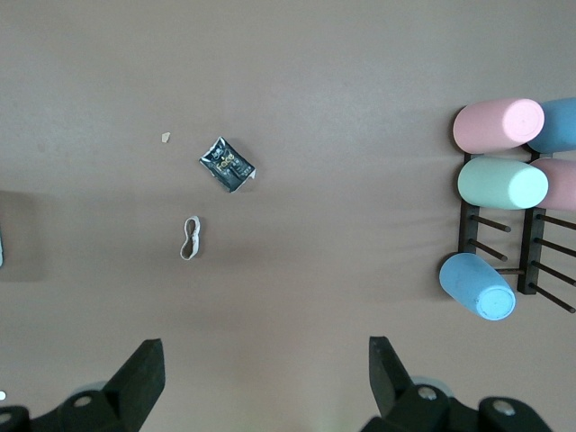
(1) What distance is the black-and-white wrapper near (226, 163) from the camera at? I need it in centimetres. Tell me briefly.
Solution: Its depth is about 54.2 centimeters.
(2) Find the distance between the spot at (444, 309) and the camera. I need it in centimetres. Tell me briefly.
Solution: The depth is 60.9 centimeters.
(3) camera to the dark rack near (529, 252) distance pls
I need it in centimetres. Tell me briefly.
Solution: Roughly 56.8 centimeters from the viewpoint.
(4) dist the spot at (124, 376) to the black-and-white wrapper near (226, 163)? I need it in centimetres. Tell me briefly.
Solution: Roughly 44.8 centimeters.
